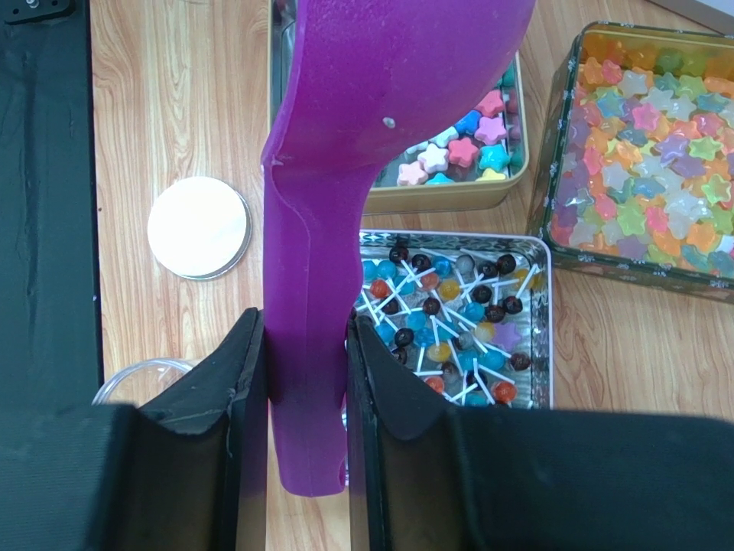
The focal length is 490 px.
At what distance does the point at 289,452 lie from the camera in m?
0.14

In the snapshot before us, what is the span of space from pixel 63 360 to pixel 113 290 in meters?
0.07

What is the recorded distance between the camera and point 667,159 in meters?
0.39

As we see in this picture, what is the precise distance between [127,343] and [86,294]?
5.6 cm

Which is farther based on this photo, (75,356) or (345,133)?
(75,356)

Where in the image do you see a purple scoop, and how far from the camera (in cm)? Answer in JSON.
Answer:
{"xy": [371, 103], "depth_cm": 7.8}

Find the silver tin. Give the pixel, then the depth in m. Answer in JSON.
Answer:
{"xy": [457, 327], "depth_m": 0.377}

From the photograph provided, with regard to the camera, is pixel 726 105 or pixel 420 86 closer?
pixel 420 86

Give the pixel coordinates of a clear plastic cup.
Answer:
[141, 373]

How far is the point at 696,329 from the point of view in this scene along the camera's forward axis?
38.2 cm

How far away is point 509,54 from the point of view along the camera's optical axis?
0.276ft

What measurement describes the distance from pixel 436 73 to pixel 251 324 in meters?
0.07

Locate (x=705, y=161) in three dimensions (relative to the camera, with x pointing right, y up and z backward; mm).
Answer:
(249, 85, -392)

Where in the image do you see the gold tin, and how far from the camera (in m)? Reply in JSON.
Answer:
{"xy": [681, 161], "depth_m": 0.392}

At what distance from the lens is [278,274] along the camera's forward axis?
0.11 m

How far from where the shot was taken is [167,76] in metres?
0.43

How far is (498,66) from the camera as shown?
0.08m

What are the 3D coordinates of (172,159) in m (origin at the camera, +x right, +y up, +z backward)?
(-0.171, 0.102, -0.415)

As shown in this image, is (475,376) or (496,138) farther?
(496,138)

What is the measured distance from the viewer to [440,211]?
15.66 inches

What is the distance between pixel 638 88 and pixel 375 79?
0.40m
